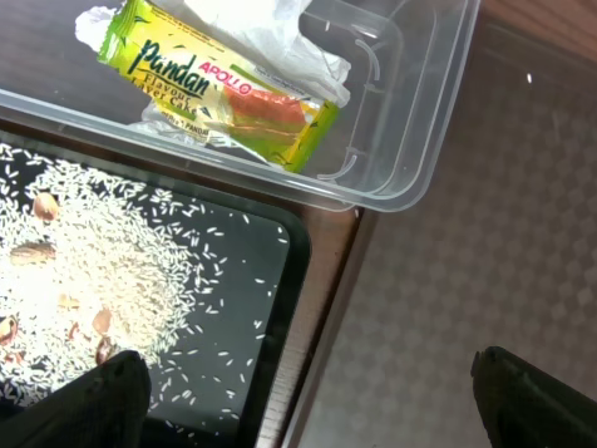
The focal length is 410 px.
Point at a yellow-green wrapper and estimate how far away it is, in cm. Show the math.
Position in the image: (217, 94)
Endpoints: (107, 34), (314, 149)
Apparent size = √((314 − 107)² + (149 − 34)²) = 237 px
Actual size ≈ 13.3 cm
Distance from the camera = focal length × actual size / apparent size = 410 × 13.3 / 237 = 23.0 cm
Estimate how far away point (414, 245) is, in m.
0.30
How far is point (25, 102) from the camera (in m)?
0.18
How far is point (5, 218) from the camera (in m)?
0.27
